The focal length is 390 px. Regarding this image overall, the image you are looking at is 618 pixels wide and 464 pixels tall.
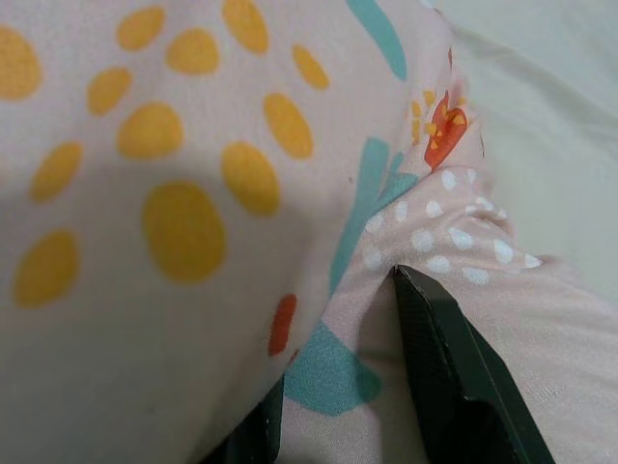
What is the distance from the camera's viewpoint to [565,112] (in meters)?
0.285

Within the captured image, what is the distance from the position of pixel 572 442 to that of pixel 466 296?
41 mm

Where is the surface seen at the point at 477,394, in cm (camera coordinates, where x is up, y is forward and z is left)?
(-3.0, 6.9, -2.9)

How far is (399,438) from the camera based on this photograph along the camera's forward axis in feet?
0.298

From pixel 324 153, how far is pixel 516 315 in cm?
8.0

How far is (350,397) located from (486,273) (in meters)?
0.057

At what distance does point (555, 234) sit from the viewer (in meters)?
0.232

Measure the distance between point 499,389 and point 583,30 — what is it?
15.80 inches

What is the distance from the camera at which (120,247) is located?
0.061 meters

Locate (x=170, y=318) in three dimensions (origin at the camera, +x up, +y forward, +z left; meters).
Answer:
(-0.015, 0.063, 0.023)

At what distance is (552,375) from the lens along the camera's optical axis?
100 mm

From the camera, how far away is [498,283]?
0.116 metres

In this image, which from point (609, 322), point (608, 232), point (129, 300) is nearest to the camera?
point (129, 300)

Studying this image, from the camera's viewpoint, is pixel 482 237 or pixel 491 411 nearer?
pixel 491 411

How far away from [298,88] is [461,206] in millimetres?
83

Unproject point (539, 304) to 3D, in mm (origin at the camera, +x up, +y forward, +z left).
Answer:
(-22, 113, -67)

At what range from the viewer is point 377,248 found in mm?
115

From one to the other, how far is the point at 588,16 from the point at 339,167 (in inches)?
16.73

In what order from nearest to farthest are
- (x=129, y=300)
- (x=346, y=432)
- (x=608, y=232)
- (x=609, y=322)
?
(x=129, y=300)
(x=346, y=432)
(x=609, y=322)
(x=608, y=232)

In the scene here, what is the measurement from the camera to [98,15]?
6.4 cm

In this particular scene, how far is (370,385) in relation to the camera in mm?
97

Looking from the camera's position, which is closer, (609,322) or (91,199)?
(91,199)

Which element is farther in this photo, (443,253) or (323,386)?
(443,253)
